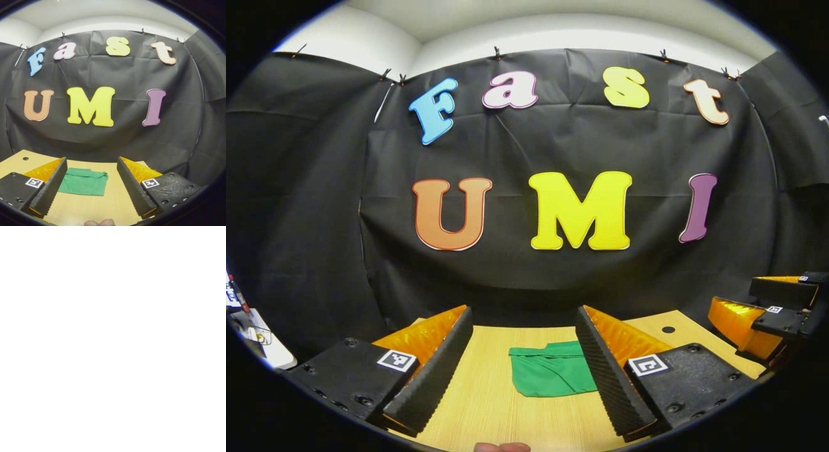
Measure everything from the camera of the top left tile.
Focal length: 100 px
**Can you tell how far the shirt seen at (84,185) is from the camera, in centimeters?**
41.1 centimeters

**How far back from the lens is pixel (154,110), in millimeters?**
697 millimeters

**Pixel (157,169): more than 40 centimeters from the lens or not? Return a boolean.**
true

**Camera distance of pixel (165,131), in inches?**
28.2 inches

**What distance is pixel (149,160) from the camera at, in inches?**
29.3 inches

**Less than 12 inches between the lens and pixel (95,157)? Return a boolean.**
false

